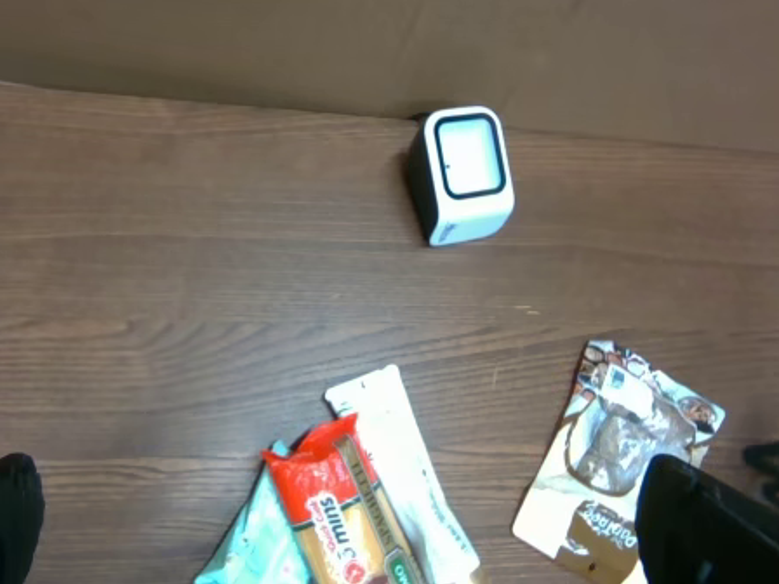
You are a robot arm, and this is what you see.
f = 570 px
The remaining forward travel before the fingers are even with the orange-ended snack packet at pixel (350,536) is 10 inches.
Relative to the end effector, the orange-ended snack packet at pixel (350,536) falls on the right.
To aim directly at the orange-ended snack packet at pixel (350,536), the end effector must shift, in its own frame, down.
